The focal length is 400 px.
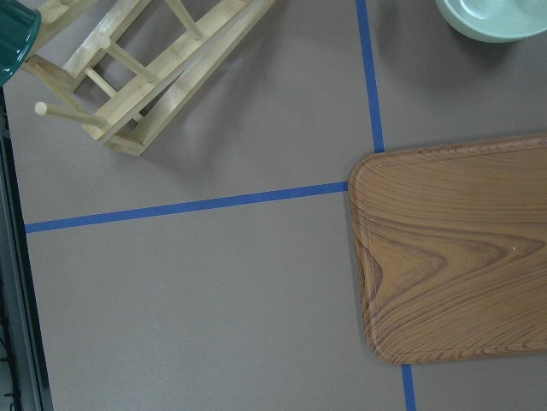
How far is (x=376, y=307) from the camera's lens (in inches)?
15.74

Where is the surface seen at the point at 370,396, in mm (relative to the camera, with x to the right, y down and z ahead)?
(101, 197, 415)

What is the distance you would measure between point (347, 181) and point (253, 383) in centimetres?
23.6

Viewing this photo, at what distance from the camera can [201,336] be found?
0.428 m

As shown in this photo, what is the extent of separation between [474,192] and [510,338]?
0.149 meters

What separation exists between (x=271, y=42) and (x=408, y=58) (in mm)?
141

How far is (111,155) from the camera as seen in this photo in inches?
16.93

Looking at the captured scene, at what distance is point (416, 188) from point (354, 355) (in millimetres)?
183

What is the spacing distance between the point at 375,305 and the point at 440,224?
4.03 inches

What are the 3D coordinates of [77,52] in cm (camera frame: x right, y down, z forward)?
(-20.4, -16.1, 41.2)

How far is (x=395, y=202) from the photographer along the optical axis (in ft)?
1.295

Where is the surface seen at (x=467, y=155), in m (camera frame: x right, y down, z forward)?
(0.188, -0.051, 0.387)

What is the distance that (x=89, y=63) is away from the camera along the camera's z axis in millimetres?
414

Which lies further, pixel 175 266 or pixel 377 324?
pixel 175 266

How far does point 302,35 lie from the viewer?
0.410 m

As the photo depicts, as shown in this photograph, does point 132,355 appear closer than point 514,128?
No

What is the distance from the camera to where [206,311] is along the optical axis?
42.7 centimetres

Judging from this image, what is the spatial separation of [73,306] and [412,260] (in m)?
0.365

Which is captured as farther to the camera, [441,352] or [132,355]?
[132,355]

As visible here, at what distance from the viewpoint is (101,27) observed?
0.408m

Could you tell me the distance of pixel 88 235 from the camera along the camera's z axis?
435 mm
